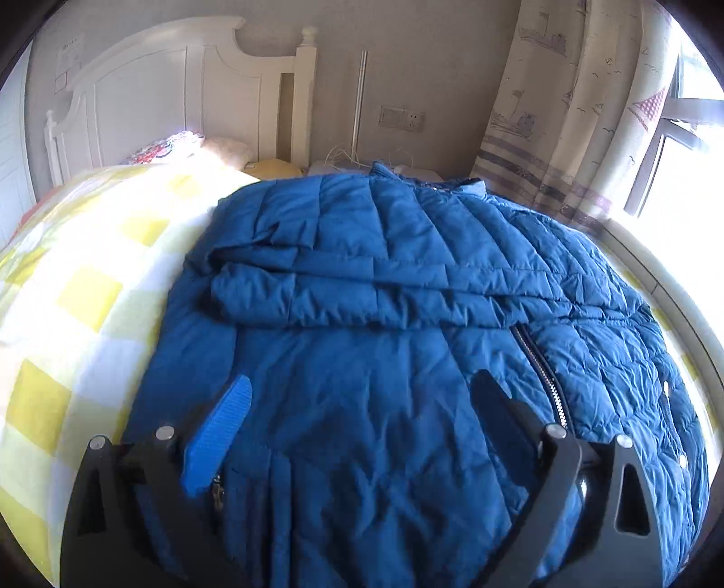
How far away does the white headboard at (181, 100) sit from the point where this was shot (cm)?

approximately 71.6 centimetres

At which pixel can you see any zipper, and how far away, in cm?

(539, 362), 16.9 centimetres

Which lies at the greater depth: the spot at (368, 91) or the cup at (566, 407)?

I'd need a view that shows the cup, and this one doesn't.

